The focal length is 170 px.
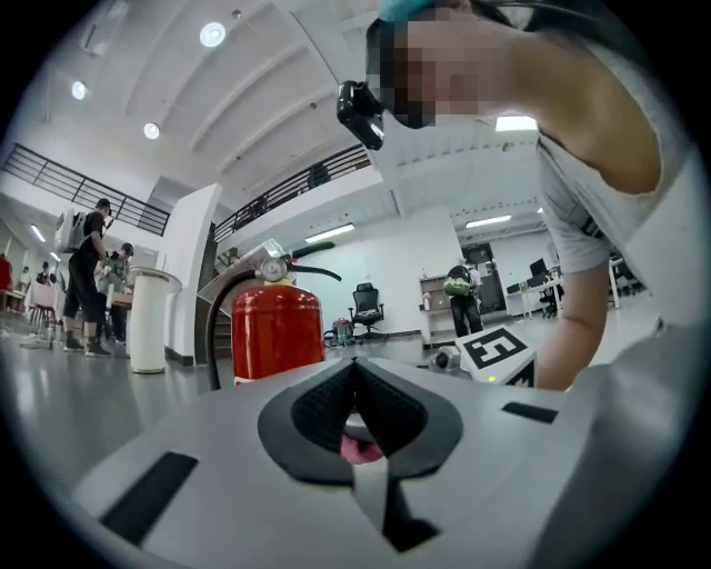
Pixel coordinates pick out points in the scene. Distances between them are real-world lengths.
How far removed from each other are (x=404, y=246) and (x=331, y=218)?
1727 millimetres

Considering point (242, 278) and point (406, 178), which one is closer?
point (242, 278)

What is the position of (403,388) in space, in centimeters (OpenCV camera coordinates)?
(2.3, 5.0, 7.1)

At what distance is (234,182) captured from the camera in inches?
195.57

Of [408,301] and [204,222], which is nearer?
[204,222]

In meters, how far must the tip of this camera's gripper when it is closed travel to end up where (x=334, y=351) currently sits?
2.637

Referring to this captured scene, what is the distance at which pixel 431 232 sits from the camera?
10.789 feet

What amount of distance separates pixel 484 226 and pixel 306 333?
5850 mm

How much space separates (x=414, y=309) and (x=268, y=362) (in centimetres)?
325.9

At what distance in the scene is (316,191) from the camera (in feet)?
9.479

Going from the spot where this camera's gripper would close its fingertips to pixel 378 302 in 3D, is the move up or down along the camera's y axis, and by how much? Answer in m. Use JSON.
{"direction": "down", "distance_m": 0.349}

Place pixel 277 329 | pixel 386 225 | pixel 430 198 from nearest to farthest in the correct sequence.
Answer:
1. pixel 277 329
2. pixel 430 198
3. pixel 386 225

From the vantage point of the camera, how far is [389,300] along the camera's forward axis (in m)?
3.364

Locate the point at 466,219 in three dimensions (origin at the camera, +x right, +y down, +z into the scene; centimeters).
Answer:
(291.8, -169.1, 384.5)

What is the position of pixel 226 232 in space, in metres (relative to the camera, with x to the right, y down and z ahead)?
(-4.080, -1.569, 4.356)

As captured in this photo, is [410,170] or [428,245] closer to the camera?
[410,170]

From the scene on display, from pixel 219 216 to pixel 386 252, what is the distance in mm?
6089

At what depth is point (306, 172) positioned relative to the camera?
136.94 inches

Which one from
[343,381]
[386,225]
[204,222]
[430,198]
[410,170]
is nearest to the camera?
[343,381]

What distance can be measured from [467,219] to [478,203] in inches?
21.65

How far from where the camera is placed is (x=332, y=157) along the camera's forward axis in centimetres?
316.6

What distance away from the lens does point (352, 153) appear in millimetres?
2945

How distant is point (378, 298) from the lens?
11.001 ft

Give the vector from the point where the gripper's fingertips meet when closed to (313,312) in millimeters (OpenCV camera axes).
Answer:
(-65, -13, 107)

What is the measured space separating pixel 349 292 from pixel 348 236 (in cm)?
138.8

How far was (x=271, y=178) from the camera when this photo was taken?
494.8 cm

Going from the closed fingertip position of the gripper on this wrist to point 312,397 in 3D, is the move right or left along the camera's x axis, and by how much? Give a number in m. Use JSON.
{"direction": "left", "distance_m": 0.030}
